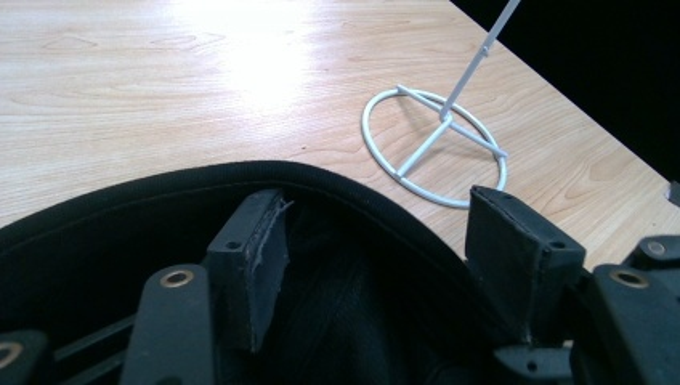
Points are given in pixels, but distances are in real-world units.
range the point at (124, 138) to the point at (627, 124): 103 cm
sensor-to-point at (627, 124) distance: 82 cm
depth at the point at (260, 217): 8 cm
